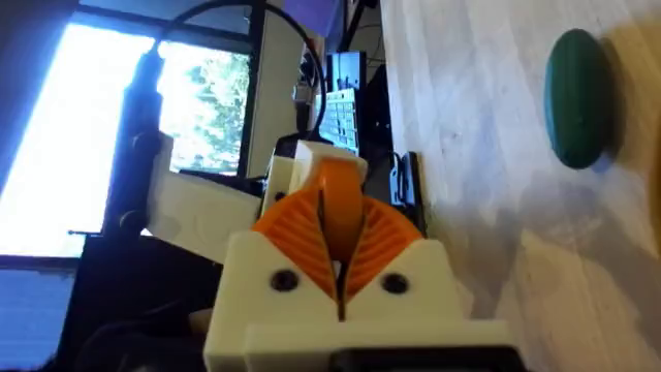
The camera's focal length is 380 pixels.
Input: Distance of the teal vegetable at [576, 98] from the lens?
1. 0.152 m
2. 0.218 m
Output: 2
